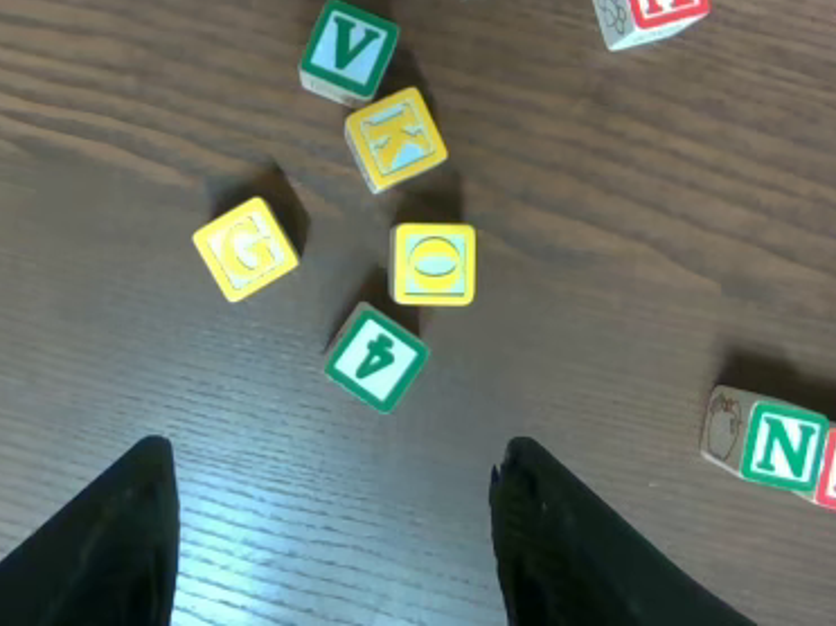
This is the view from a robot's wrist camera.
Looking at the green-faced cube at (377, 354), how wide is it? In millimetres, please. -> 32
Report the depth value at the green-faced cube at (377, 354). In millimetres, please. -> 271
